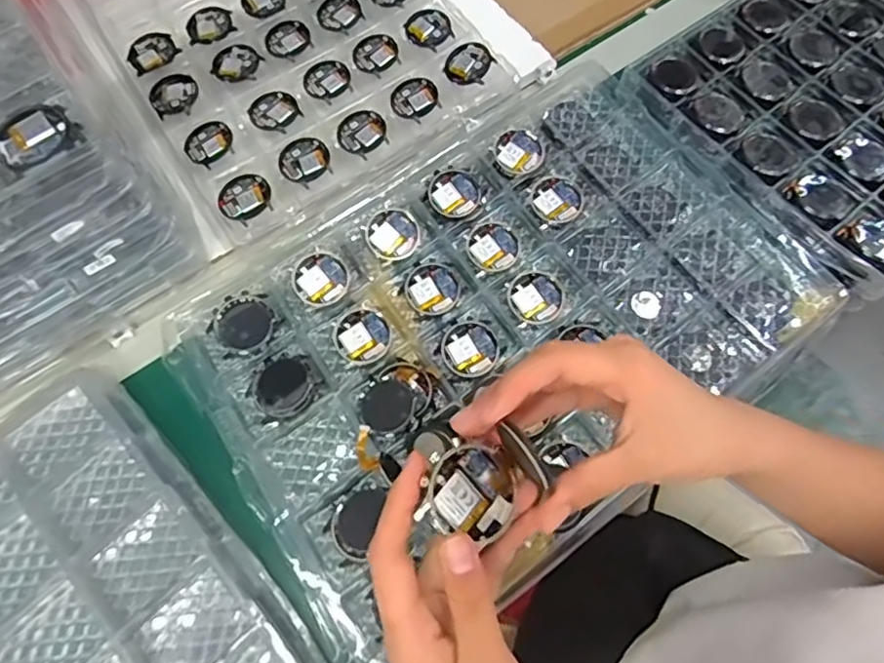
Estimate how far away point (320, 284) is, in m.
0.48
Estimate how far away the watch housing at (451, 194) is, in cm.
52.4
